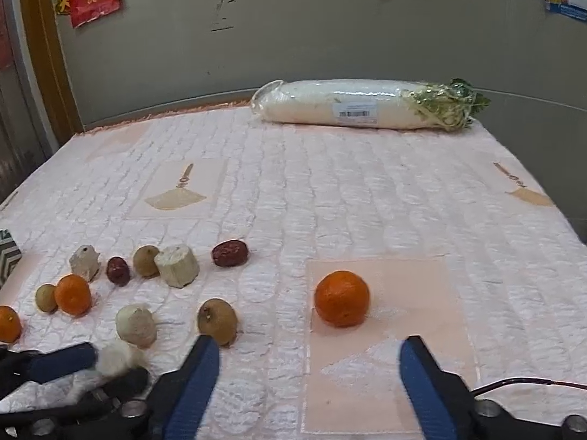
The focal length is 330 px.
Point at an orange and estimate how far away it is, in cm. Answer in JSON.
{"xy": [341, 298], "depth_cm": 19.2}
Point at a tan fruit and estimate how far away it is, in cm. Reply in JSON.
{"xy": [215, 320], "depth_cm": 19.3}
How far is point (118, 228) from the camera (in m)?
0.311
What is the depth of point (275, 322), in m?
0.214
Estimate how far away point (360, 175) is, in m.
0.346
